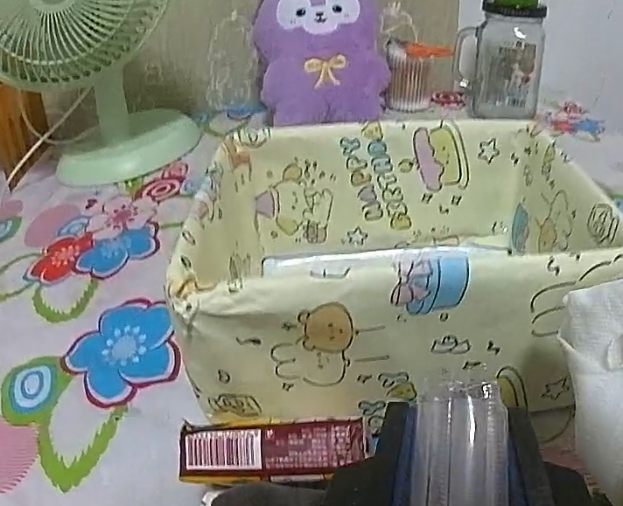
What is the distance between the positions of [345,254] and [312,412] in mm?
144

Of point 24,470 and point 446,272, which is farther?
point 24,470

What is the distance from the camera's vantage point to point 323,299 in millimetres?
189

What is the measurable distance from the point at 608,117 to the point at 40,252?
0.769 metres

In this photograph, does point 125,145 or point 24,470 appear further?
point 125,145

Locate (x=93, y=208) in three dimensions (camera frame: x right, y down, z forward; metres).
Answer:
(-0.210, -0.043, 0.482)

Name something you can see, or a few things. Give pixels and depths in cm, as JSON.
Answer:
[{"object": "purple plush", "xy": [320, 46], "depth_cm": 53.4}, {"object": "jar", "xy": [513, 55], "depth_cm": 52.7}, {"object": "green fan", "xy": [71, 20], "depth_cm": 40.1}, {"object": "yellow cartoon-print fabric basket", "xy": [377, 317], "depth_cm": 19.4}, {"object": "brown snack box", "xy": [272, 448], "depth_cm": 18.6}]

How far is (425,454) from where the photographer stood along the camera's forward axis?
0.094 metres

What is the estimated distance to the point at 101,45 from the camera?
1.420 ft

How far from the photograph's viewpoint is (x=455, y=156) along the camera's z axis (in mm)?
316

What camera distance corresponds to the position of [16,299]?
1.229ft

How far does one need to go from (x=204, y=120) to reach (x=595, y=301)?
58.2 centimetres

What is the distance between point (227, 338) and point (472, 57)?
0.498 metres

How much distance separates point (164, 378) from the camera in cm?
29.3

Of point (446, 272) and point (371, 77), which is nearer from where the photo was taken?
point (446, 272)

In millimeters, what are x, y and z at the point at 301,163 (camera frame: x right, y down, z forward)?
(-7, -53, 322)

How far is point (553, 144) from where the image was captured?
0.278 metres

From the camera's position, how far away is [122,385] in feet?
0.958
